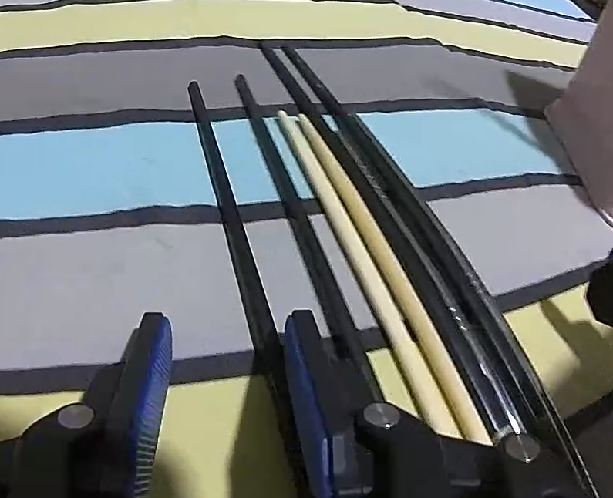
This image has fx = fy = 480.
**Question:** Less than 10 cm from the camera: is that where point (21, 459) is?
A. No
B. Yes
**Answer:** B. Yes

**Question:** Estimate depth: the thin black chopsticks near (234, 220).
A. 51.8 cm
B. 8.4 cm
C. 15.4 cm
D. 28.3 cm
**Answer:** C. 15.4 cm

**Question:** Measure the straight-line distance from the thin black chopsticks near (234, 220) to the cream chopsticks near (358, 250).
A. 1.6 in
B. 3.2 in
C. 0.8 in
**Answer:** A. 1.6 in

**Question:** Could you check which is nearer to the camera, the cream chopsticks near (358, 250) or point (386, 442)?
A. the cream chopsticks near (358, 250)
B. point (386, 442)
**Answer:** B. point (386, 442)

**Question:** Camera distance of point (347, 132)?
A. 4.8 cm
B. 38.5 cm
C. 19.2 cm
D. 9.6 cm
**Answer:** C. 19.2 cm

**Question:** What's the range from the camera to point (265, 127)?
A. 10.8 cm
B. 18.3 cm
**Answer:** B. 18.3 cm

